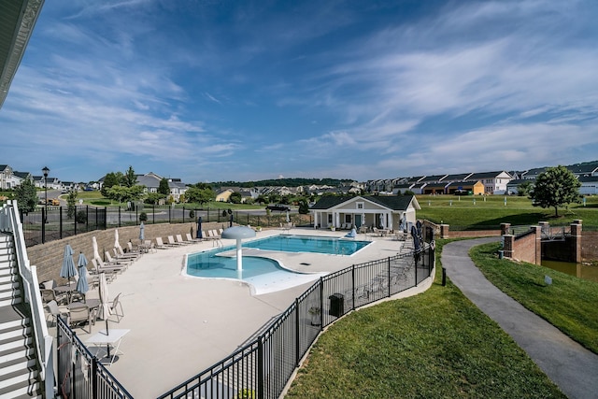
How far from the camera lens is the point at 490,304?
38.3 feet

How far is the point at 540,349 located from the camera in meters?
8.02

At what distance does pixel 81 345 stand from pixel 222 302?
5986mm

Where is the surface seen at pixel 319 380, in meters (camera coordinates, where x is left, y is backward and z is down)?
(-0.40, -6.06, 3.58)

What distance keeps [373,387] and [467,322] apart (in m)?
5.27

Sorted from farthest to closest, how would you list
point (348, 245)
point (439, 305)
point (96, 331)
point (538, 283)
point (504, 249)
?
1. point (348, 245)
2. point (504, 249)
3. point (538, 283)
4. point (439, 305)
5. point (96, 331)

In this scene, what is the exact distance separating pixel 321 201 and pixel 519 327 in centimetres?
3113

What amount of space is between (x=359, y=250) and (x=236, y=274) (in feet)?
32.6

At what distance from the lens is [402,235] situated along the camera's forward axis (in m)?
29.1

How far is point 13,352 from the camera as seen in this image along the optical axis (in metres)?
6.43

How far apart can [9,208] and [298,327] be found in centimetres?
1064

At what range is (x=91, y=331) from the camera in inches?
329

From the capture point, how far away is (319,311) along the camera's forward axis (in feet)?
28.7

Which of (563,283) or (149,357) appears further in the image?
(563,283)

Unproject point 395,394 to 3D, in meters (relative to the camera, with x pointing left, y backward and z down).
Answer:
(-1.81, -5.76, 3.66)

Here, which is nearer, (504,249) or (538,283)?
(538,283)

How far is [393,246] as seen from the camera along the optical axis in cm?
2497

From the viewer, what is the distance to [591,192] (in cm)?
6938

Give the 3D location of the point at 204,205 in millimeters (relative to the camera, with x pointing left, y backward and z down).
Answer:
(22404, -72562, 1324)

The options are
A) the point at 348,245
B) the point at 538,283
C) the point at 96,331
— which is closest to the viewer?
the point at 96,331

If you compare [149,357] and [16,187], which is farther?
[16,187]

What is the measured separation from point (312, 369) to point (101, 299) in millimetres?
6299

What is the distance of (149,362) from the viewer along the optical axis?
6.57 m
